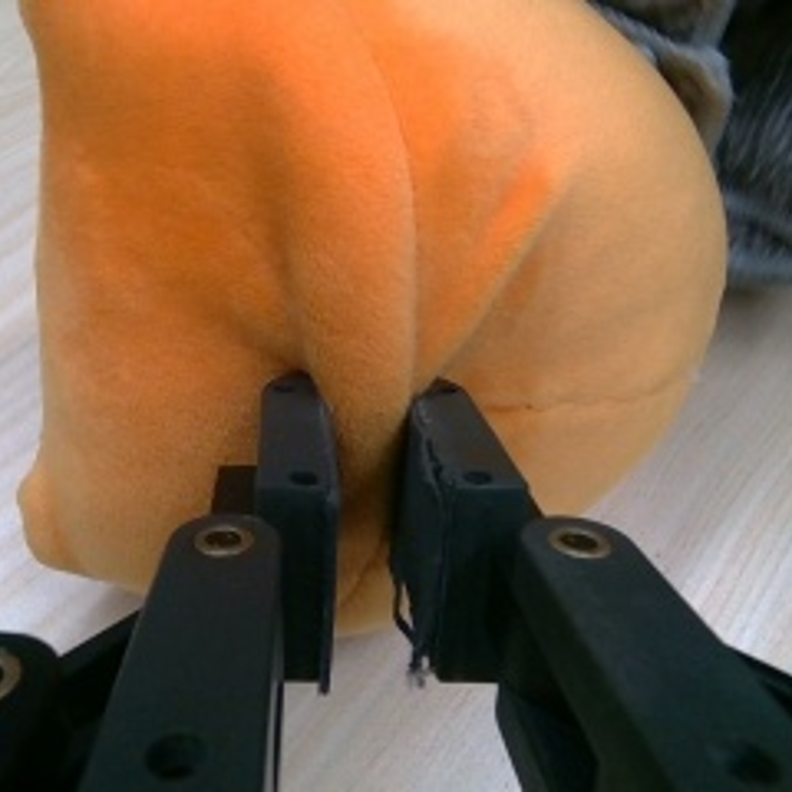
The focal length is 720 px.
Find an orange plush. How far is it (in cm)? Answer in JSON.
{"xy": [381, 193], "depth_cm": 8.5}
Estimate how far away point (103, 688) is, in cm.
6.7
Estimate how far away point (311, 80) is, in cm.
8.2
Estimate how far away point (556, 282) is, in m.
0.10
